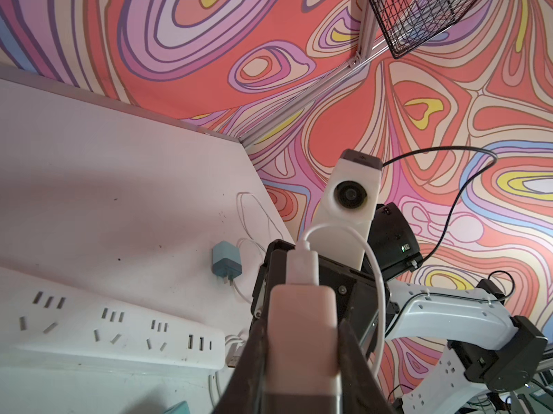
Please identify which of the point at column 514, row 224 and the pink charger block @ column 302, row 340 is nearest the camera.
The pink charger block @ column 302, row 340 is the nearer one.
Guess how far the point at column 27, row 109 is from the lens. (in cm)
That's 24.4cm.
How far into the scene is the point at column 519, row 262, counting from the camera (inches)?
Roughly 24.4in.
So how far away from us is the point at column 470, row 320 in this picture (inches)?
Close to 11.9in.
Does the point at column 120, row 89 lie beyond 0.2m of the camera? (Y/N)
Y.
